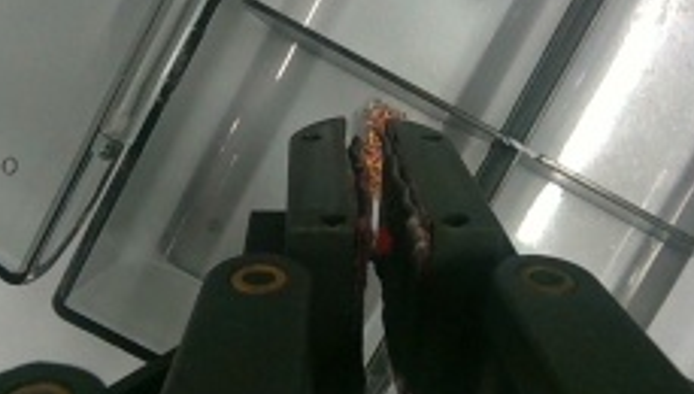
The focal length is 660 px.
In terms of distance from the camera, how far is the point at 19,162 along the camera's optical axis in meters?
0.147

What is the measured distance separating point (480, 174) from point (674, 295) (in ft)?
0.177

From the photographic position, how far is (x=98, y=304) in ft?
0.379

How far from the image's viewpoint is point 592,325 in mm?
65

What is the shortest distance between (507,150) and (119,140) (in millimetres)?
85

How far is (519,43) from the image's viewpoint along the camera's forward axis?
0.148 meters

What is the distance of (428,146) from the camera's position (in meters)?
0.098

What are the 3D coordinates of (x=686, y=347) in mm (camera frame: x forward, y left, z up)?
(163, -80, -35)

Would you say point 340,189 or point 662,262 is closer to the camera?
point 340,189

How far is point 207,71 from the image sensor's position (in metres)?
0.144

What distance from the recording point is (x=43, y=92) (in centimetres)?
14.5

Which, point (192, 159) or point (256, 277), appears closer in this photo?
point (256, 277)

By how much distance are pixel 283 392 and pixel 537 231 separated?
10.9cm

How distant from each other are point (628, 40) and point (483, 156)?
0.135ft

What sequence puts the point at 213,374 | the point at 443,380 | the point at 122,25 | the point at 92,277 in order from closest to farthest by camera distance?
the point at 213,374
the point at 443,380
the point at 92,277
the point at 122,25

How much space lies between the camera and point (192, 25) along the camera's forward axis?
3.97 inches

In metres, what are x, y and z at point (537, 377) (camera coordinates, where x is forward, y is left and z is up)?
(0.061, -0.017, -0.016)

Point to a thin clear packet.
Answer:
(374, 119)
